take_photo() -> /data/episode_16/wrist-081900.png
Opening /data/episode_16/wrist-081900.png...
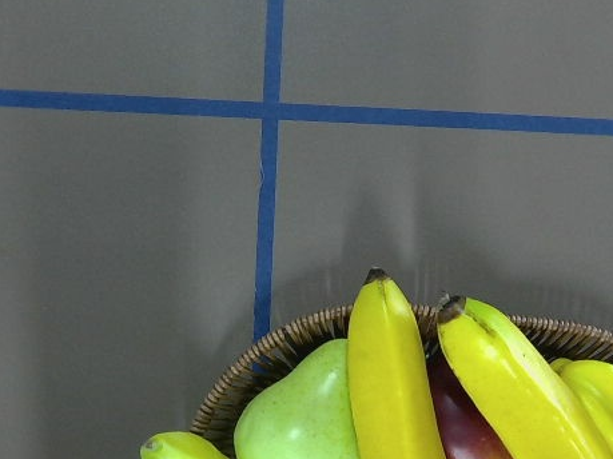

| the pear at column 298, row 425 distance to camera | 30.7cm |
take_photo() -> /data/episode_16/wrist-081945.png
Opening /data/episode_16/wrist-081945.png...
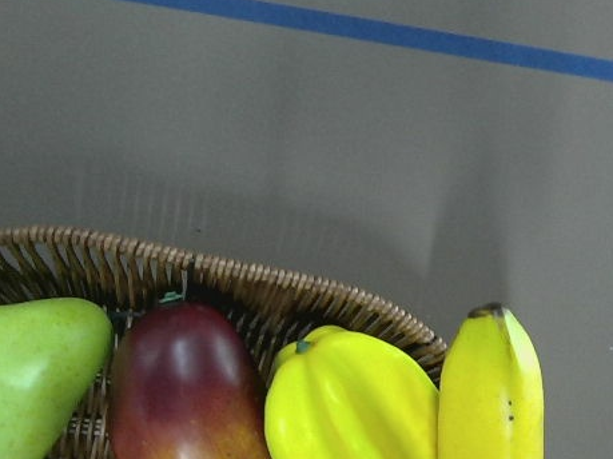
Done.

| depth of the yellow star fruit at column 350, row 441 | 22.8cm |
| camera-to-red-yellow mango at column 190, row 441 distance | 22.9cm |
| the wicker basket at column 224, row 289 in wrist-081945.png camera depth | 26.1cm |
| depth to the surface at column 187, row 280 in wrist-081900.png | 37.9cm |
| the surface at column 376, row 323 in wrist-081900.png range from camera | 29.8cm |
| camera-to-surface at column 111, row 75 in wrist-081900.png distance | 37.9cm |
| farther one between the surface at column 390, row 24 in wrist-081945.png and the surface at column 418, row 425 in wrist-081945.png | the surface at column 390, row 24 in wrist-081945.png |
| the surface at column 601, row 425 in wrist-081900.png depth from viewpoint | 30.7cm |
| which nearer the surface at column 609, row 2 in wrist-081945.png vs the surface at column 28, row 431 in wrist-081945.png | the surface at column 28, row 431 in wrist-081945.png |
